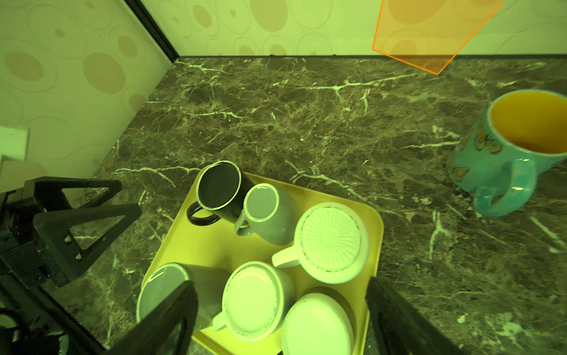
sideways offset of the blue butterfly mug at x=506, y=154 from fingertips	right: 252 millimetres
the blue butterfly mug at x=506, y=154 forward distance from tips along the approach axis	144 millimetres
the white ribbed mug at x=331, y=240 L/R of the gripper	right
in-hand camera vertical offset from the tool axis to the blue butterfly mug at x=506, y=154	up: 8 millimetres
